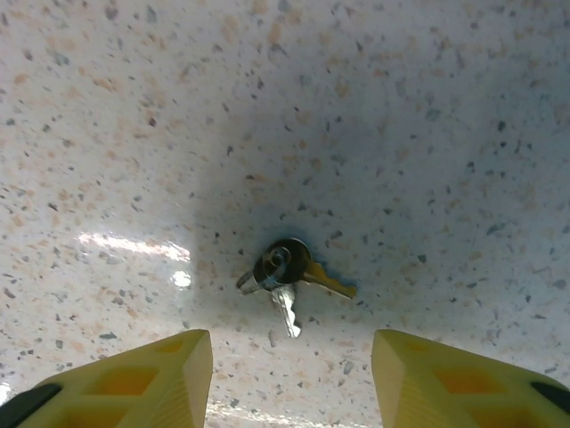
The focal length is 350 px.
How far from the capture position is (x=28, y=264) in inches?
4.26

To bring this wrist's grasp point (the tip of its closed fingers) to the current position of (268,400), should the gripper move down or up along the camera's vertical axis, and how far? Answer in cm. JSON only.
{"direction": "down", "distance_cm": 2.8}

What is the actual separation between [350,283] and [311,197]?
0.029 meters

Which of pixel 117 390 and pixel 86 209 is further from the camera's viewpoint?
pixel 86 209

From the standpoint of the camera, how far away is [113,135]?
0.095 metres

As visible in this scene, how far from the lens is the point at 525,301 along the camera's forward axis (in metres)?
0.103

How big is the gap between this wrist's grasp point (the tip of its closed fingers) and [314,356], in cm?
2.4

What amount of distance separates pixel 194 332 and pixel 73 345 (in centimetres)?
5.9

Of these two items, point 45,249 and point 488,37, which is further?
point 45,249

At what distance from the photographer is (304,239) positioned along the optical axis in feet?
0.331

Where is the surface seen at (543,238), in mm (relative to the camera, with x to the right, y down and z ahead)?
(73, 6, 97)

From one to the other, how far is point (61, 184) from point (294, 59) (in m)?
0.075

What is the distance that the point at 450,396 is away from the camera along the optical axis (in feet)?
0.197

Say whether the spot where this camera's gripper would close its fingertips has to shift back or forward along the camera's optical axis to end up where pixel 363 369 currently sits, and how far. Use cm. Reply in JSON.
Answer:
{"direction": "forward", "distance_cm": 2.0}

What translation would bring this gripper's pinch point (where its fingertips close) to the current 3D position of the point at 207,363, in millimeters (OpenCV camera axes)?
(-22, 3, -2)

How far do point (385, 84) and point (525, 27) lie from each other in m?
0.034

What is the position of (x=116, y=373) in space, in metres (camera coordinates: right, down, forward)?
(-0.035, 0.032, 0.072)

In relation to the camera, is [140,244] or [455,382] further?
[140,244]

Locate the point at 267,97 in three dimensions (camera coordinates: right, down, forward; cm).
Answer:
(-0.5, -3.1, 9.0)

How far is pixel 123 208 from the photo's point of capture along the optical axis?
0.331ft

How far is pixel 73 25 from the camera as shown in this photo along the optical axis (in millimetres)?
87

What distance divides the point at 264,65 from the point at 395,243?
0.060m

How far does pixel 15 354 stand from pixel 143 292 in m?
0.055

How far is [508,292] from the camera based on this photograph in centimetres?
10.3

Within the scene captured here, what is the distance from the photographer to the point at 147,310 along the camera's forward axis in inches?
4.37
